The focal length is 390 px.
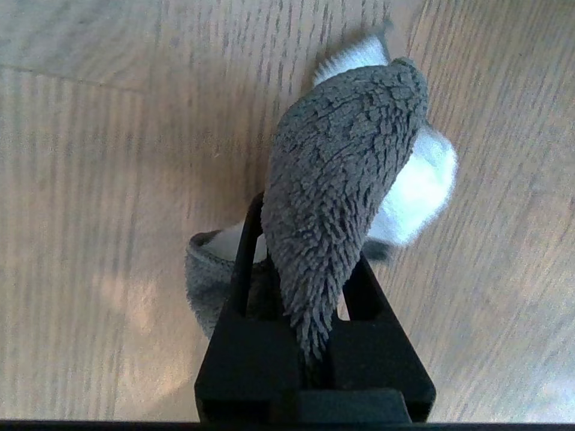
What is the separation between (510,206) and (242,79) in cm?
20.2

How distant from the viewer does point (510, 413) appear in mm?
368

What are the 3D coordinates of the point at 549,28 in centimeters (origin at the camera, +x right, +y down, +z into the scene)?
(14.8, -10.7, 23.3)

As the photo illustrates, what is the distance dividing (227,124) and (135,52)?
0.05 meters

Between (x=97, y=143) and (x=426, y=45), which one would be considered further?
(x=426, y=45)

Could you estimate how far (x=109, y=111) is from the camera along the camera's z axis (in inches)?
6.55

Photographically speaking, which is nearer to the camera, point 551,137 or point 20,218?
point 20,218

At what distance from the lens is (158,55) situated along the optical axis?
166mm

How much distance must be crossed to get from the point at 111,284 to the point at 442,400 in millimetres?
281

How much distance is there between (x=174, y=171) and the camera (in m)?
0.19

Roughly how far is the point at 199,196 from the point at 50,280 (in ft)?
0.28

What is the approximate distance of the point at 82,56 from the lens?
0.511ft

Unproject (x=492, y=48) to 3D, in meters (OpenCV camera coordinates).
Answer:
(0.113, -0.092, 0.224)

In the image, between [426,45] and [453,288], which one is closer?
[426,45]

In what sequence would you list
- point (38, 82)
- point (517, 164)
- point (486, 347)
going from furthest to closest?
point (486, 347) → point (517, 164) → point (38, 82)

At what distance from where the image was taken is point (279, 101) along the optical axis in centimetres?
19.2

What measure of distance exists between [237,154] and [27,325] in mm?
138

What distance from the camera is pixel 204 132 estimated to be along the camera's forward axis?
184 mm

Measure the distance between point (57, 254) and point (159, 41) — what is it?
111mm

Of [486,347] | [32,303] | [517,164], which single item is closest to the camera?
[32,303]

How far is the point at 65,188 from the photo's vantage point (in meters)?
0.17

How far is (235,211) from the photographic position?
0.669 ft

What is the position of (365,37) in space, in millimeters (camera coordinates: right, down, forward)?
(38, -88, 196)
